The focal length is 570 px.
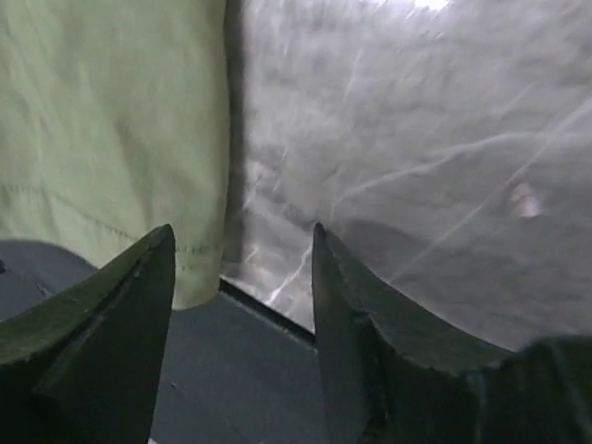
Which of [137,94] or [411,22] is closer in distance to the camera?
[411,22]

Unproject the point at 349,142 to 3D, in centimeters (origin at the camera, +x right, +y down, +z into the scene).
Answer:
(1.3, -2.0, 14.2)

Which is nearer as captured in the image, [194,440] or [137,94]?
[137,94]

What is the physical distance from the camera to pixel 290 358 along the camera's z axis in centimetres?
19.4

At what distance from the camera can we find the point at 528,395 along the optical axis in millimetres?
38

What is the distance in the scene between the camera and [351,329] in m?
0.09

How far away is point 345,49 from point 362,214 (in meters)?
0.04

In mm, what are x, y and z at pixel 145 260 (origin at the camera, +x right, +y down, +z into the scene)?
(-31, 8, 117)

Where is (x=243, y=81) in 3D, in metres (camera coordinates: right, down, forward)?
(-0.014, -0.038, 0.149)

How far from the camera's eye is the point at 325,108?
0.14 m

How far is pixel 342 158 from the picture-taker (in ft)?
0.48

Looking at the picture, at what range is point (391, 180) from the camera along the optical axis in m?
0.14

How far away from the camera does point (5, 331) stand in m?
0.08

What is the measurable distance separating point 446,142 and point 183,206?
8.0cm

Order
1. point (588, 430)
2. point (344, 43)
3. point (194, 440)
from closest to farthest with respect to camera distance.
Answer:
point (588, 430) < point (344, 43) < point (194, 440)

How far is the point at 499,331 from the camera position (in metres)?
0.15

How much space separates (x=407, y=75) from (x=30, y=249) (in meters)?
0.20

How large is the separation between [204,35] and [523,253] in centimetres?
9.3

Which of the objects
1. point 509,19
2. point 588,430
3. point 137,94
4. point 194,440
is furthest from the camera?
point 194,440

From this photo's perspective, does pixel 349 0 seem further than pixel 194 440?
No

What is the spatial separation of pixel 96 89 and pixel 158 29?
34 millimetres

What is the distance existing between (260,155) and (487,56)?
0.07m

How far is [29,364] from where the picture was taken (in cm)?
6.3
